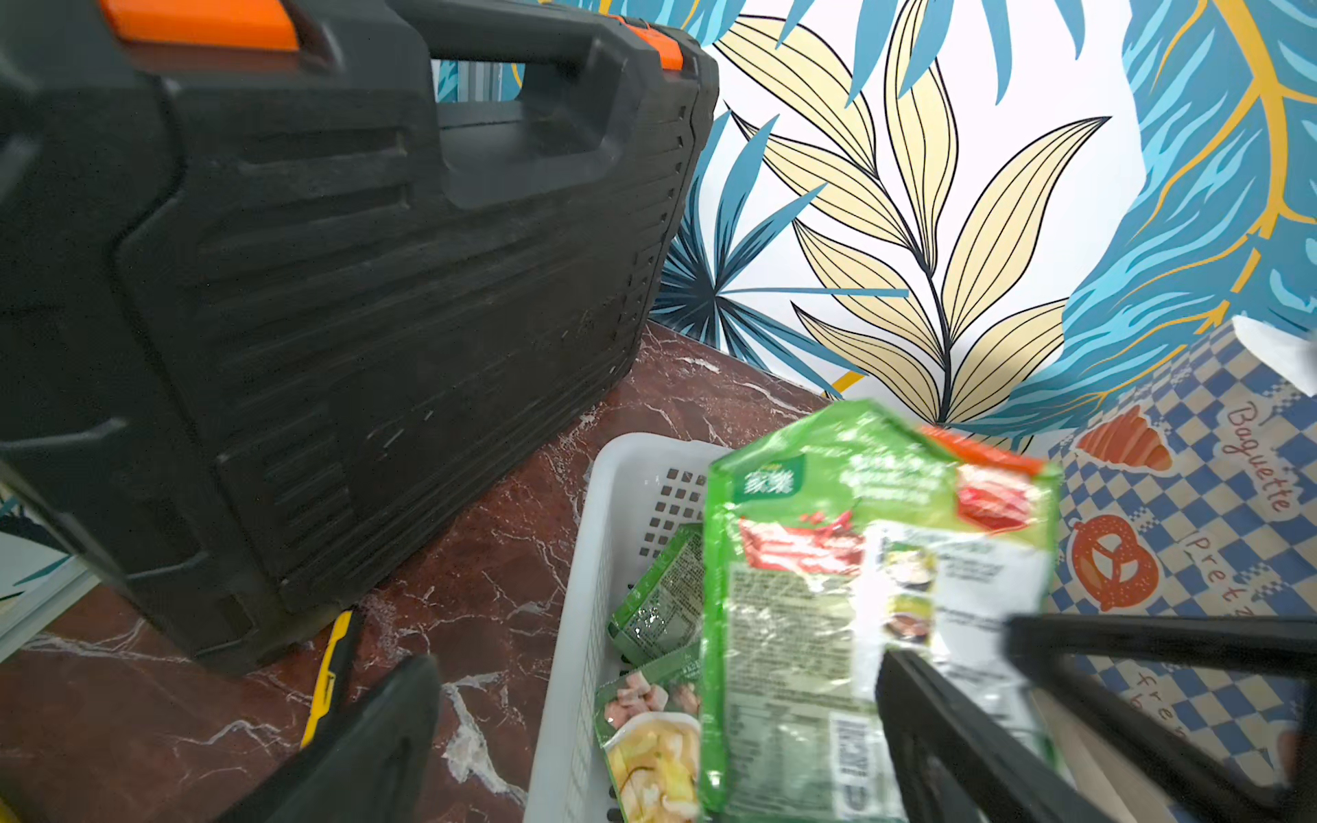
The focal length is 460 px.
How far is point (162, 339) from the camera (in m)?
0.123
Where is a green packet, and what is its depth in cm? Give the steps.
Position in the image: (880, 533)
Endpoints: (704, 608), (1009, 615)
Size in pixels = sqrt((1009 - 704)^2 + (615 - 608)^2) = 305 px
Actual size ≈ 10.8 cm
Distance = focal length * actual size / size in pixels = 460 * 10.8 / 305 = 16.3 cm
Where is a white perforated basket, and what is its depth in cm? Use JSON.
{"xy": [647, 487], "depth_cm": 31.2}
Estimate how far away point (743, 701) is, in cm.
17.1
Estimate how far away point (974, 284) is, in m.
0.512
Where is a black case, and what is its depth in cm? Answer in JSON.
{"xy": [331, 281], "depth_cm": 15.4}
